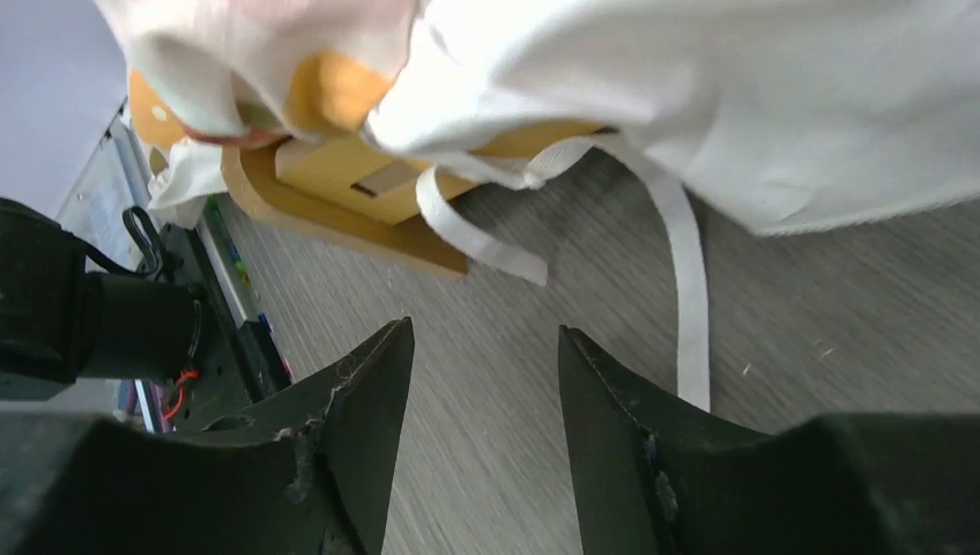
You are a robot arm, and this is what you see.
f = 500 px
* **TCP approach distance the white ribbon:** 3 cm.
